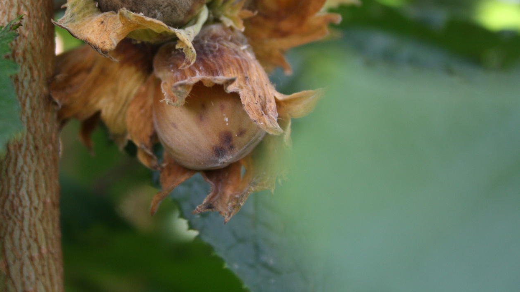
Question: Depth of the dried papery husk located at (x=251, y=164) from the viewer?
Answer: 13.0 centimeters.

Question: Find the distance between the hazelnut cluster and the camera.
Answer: 12.3 centimeters.

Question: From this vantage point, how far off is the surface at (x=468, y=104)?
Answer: 8.1 centimeters.

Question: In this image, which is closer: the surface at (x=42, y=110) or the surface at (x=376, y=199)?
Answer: The surface at (x=376, y=199).

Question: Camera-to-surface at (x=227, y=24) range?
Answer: 13.1 centimeters.

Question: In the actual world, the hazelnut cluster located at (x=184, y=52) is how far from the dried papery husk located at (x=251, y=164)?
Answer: 2.2 centimeters.

